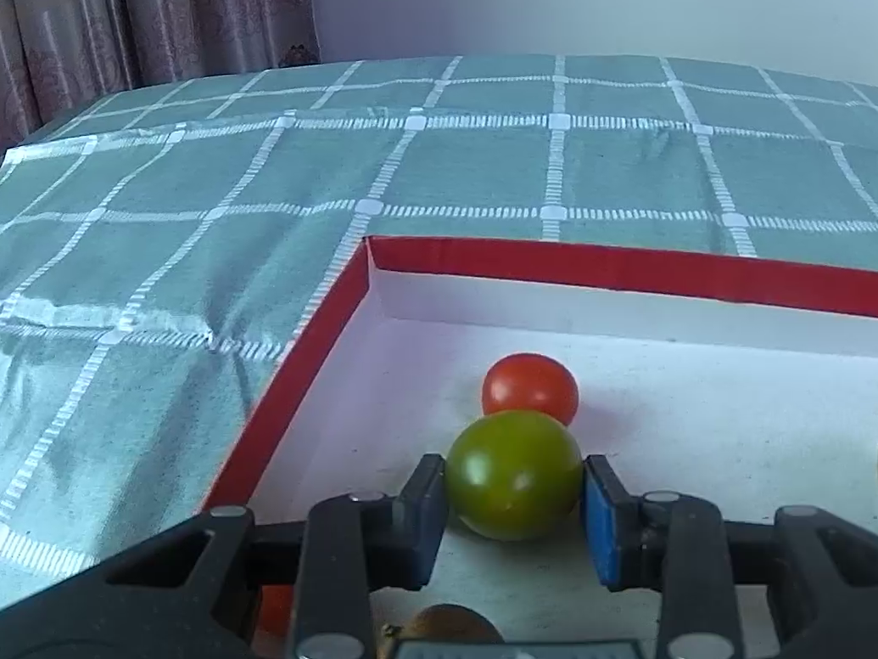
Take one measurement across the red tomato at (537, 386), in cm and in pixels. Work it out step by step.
True span ≈ 2.8 cm
Endpoints: (483, 380), (579, 392)
Span in pixels = √((579 − 483)² + (392 − 380)²) = 97 px
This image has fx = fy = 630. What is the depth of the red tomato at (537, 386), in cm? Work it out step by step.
Distance = focal length × true span ÷ span in pixels = 630 × 2.8 ÷ 97 = 18.2 cm
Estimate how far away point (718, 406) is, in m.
0.197
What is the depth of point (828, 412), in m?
0.193
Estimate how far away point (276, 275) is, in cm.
26.3
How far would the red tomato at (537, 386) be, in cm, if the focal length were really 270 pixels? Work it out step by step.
Distance = focal length × true span ÷ span in pixels = 270 × 2.8 ÷ 97 = 7.8 cm
